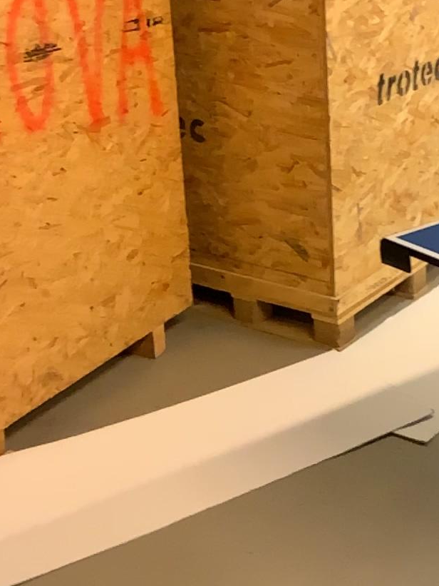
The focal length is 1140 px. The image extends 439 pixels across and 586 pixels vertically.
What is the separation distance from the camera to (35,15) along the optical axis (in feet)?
8.98

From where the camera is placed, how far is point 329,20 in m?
3.11

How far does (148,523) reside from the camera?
266 cm

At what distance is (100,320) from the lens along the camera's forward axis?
124 inches

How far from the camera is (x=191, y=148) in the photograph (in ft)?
11.7

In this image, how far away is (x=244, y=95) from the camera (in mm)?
3310

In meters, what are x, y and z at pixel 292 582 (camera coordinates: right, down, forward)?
(0.15, 0.60, 2.44)

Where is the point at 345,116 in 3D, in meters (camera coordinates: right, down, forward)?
(0.37, -0.51, 3.24)

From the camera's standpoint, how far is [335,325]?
3.45 m

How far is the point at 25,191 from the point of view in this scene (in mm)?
2827

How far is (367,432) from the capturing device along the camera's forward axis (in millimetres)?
2966

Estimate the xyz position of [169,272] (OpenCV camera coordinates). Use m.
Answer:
(-0.15, -0.06, 3.41)
